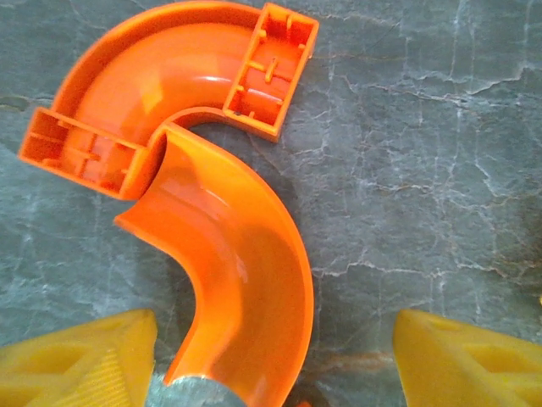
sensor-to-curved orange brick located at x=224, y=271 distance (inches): 4
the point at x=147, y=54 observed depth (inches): 4
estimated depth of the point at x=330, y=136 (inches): 4
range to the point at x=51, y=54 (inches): 4
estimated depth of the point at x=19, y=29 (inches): 4
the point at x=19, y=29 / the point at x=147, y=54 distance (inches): 2
